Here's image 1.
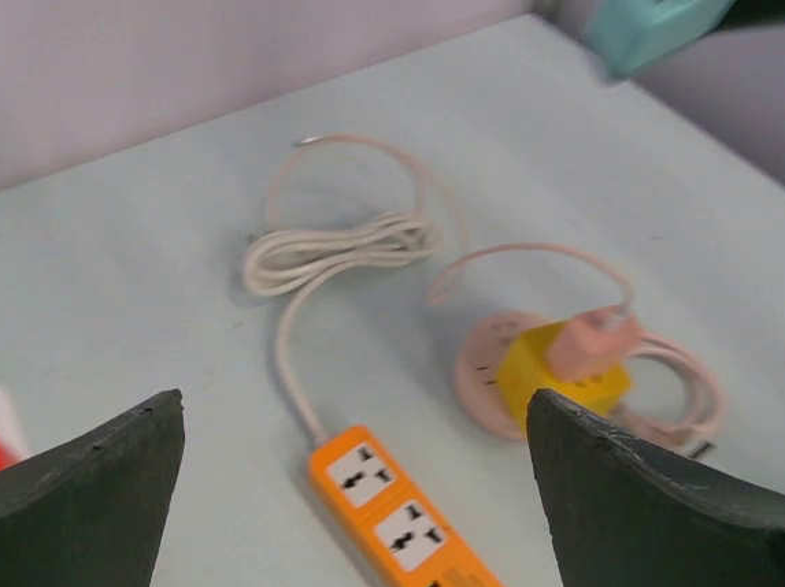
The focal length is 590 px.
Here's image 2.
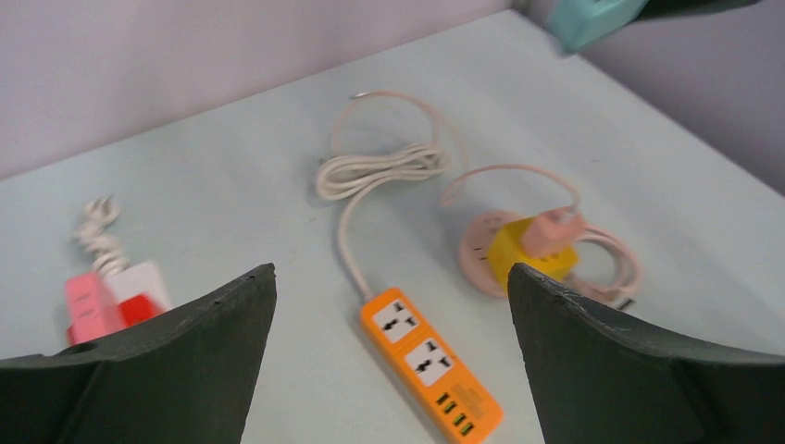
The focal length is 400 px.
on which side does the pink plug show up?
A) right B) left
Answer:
A) right
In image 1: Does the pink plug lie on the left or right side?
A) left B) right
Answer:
B) right
